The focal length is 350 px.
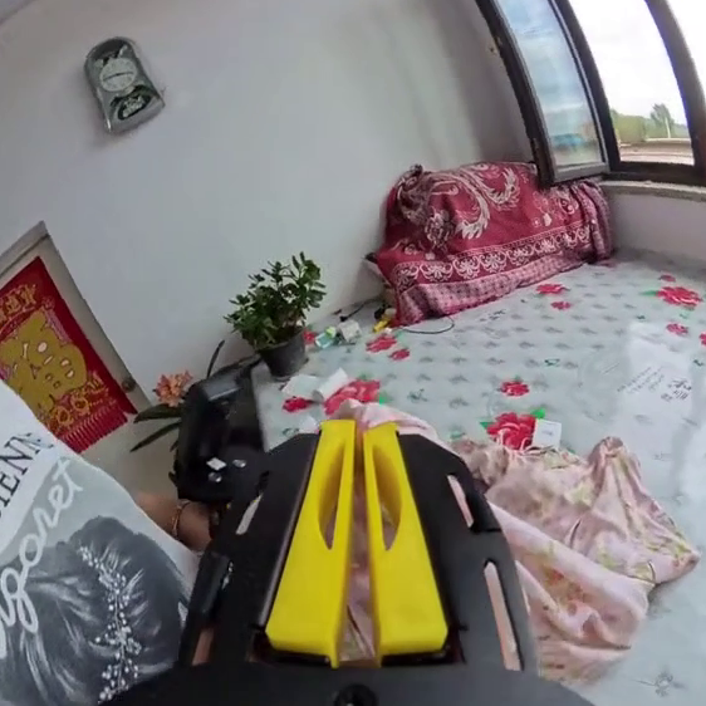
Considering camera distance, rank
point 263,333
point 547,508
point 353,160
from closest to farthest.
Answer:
point 547,508 < point 263,333 < point 353,160

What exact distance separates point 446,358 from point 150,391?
1449 mm

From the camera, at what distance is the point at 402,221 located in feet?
5.632

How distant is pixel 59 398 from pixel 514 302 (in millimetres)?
2433

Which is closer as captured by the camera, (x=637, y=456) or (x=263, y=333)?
(x=637, y=456)

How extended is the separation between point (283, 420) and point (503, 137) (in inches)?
81.43

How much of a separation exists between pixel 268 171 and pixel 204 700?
1.863 m

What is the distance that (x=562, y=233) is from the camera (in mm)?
1526

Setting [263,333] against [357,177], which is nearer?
[263,333]

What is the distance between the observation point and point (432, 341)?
1329 mm

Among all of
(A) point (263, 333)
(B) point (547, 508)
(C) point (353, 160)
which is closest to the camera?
(B) point (547, 508)

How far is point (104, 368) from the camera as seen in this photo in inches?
66.75

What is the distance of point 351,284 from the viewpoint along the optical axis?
1871 millimetres

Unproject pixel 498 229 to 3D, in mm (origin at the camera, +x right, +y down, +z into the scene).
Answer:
(648, -580, 1513)

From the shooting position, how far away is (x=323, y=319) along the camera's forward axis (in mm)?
1875

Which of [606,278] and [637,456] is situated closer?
[637,456]

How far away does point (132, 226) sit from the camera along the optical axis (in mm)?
1449

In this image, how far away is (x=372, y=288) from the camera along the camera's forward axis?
6.280 ft

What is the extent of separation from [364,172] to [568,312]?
1.178m

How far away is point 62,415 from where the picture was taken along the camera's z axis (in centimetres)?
165.0

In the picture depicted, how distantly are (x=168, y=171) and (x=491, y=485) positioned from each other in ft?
5.864

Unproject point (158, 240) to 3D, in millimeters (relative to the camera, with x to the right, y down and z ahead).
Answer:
(-895, -566, 1508)

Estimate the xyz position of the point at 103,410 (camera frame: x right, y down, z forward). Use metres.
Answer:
(-1.471, 0.269, 1.757)
